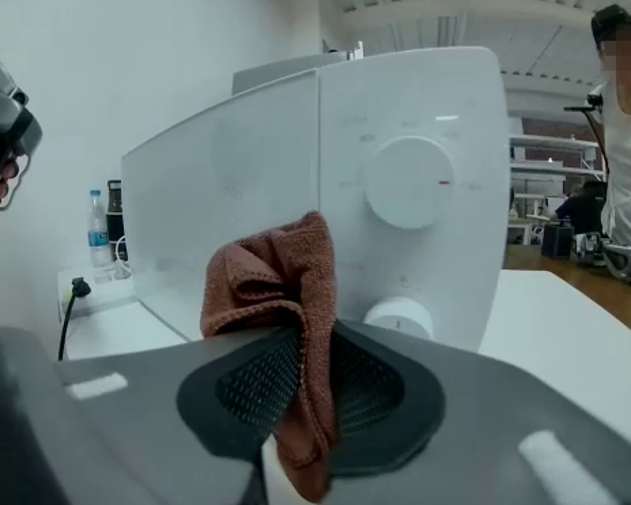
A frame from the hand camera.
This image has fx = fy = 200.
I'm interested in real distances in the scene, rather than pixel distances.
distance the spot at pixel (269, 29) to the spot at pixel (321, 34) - 41.8 cm
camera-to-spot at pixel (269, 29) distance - 86.9 cm
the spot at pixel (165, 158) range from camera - 17.7 cm
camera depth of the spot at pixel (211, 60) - 64.8 cm
